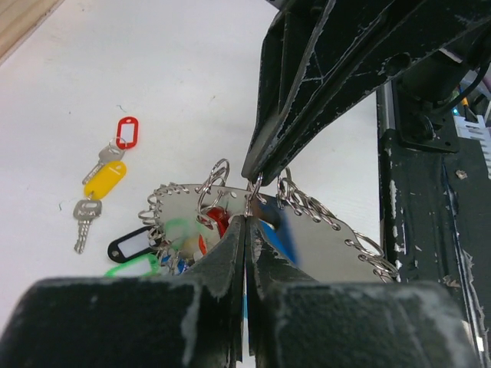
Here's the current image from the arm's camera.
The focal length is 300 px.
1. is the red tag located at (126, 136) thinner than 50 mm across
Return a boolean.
true
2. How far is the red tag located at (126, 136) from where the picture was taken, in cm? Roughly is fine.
33 cm or so.
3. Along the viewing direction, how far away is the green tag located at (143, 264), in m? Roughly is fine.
The green tag located at (143, 264) sits about 0.26 m away.
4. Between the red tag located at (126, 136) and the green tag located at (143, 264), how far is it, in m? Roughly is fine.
roughly 0.15 m
